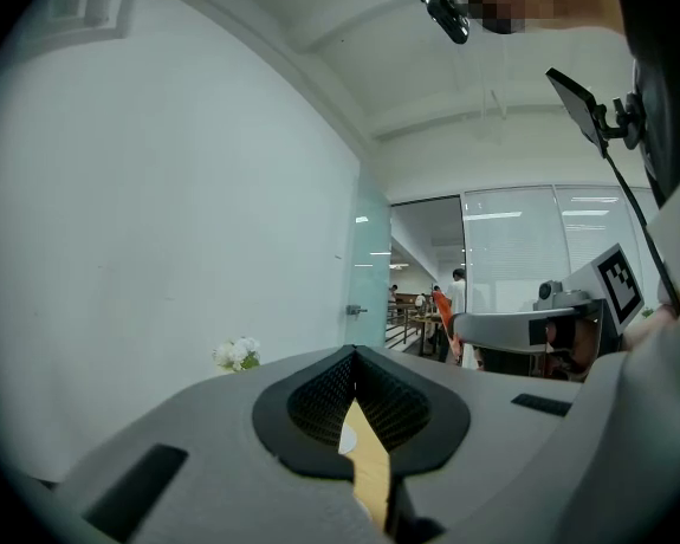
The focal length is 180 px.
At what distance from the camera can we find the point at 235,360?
1.213ft

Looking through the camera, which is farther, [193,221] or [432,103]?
[432,103]

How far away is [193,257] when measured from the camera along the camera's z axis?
0.639 meters

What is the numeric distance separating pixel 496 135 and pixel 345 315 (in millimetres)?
2788

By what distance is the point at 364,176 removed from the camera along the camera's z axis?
153.5 centimetres

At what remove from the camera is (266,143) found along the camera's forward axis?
85.1 cm

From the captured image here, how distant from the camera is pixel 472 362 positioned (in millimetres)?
1381

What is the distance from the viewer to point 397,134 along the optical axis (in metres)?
2.122

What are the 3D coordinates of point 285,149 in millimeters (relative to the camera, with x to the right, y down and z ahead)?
(-354, -761, 958)

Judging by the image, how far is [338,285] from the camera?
1.419 m

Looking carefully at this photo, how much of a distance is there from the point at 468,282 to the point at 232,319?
1957 millimetres

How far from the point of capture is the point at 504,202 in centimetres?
137.4

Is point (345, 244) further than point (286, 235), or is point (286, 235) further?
point (345, 244)

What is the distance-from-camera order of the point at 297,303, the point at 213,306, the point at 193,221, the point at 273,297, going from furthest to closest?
the point at 297,303
the point at 273,297
the point at 213,306
the point at 193,221

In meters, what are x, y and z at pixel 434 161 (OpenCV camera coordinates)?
(1.201, -1.417, 1.853)

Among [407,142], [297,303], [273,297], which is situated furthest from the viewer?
[407,142]

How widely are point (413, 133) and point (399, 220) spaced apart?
54.28 inches

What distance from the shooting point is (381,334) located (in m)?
1.844

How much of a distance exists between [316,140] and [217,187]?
868 mm

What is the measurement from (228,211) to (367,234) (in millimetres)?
1201

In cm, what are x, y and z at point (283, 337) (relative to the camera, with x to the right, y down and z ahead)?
(-33.3, 38.4, 100.2)

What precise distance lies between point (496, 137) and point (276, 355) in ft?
10.415
